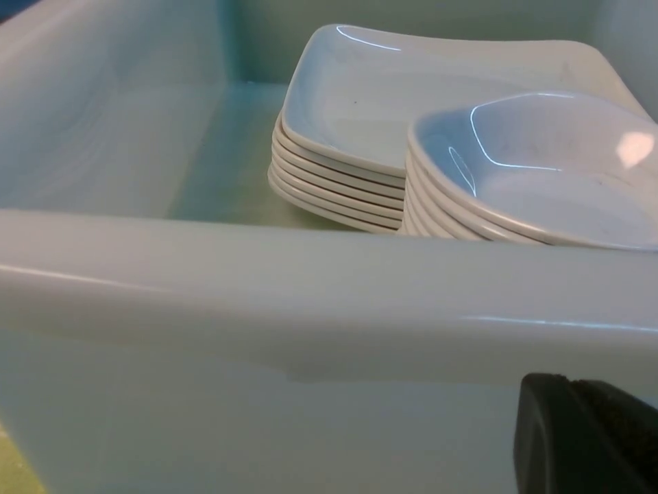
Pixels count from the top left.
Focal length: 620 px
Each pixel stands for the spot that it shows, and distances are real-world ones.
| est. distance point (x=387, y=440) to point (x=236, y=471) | 5 cm |
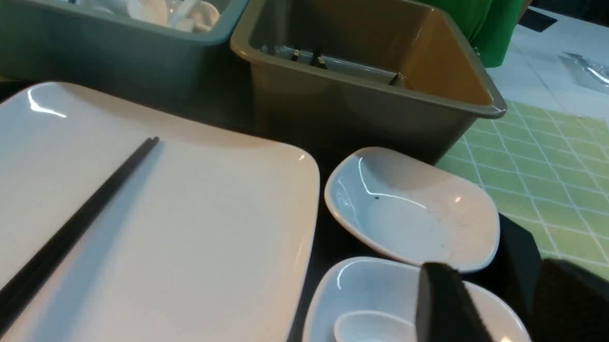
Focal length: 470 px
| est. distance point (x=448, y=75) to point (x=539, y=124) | 20 cm |
